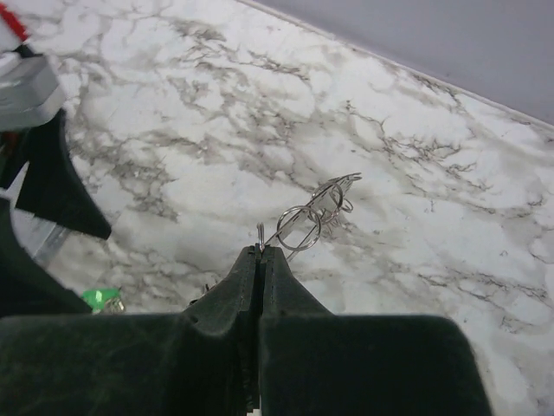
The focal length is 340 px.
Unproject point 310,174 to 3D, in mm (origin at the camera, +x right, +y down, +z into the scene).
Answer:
(37, -43, 411)

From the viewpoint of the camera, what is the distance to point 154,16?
1.722 feet

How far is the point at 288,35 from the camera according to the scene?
484mm

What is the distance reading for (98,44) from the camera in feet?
1.70

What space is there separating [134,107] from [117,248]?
201mm

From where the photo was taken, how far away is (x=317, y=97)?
445 mm

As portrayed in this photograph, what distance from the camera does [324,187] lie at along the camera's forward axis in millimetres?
403

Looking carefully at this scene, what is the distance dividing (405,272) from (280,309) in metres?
0.32

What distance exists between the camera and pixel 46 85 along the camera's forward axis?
0.18 meters

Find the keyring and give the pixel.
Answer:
[305,218]

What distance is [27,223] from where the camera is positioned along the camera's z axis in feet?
1.35

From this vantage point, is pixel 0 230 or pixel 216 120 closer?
pixel 0 230

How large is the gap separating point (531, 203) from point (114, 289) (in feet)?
1.58

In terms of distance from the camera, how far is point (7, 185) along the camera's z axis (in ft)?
0.75

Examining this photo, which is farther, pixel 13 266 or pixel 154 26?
pixel 154 26

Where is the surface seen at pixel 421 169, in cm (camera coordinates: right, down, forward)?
(16.7, -4.8, 39.8)

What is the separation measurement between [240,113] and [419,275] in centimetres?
29.6

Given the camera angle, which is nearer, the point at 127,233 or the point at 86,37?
the point at 127,233
